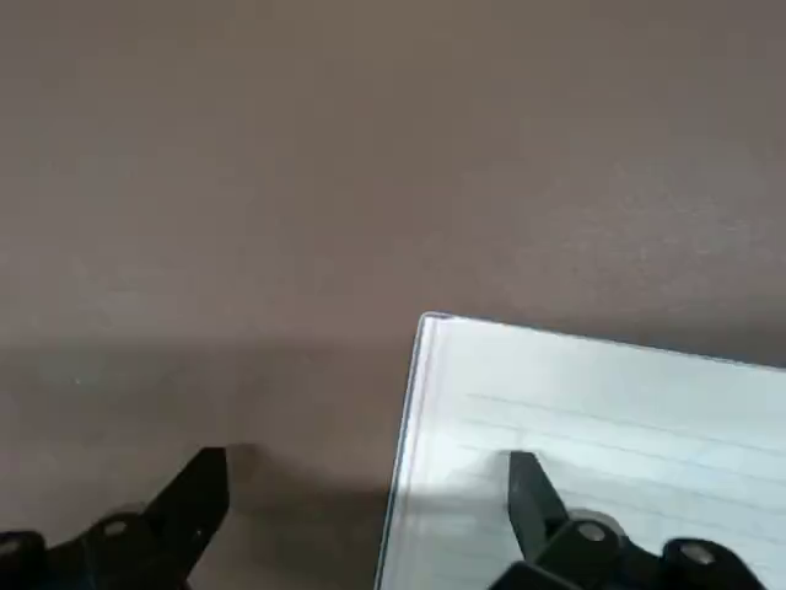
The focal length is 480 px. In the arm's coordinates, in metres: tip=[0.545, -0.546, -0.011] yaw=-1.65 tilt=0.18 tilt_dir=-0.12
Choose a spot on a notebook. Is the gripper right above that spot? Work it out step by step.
Notebook: at (665, 441)
Going straight down, the gripper lands at: (369, 456)
Offset right in the picture ≈ 0.089 m
Offset up in the picture ≈ 0.008 m
Picture right, in the arm's axes = (cos(yaw), sin(yaw)) = (cos(-1.65), sin(-1.65)) = (-0.079, -0.997)
Picture up, in the arm's axes = (-sin(yaw), cos(yaw)) = (0.997, -0.079)
Move = offset right × picture right + offset up × picture up = 0.089 × (-0.079, -0.997) + 0.008 × (0.997, -0.079) = (0.001, -0.089) m
New position = tip + move = (0.545, -0.546) + (0.001, -0.089) = (0.546, -0.635) m
Length of the move = √(0.001² + (-0.089)²) = 0.089 m
Lined up (within 0.02 m)? 0.089 ≥ 0.02, so no
